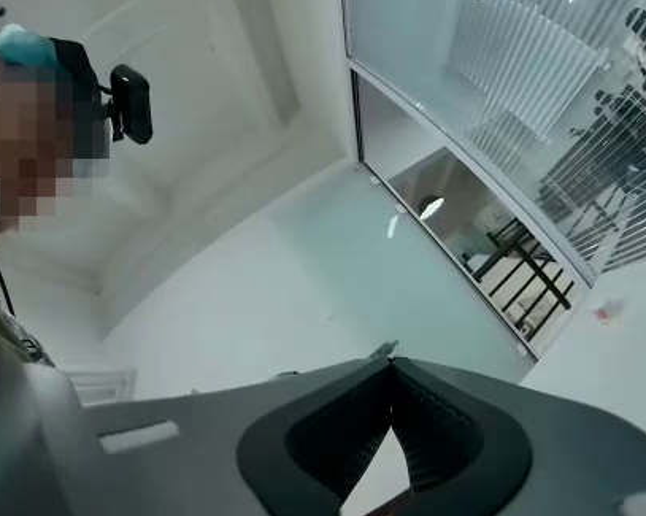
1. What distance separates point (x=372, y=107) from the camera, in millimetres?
Approx. 1454 mm
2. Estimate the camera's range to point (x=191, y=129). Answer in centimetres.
Approx. 206.8 cm
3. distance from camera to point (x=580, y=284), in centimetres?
Approx. 55.8 cm
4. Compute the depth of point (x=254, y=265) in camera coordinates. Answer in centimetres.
Approx. 193.7 cm
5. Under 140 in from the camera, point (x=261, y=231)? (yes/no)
Yes
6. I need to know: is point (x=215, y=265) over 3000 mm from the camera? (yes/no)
No
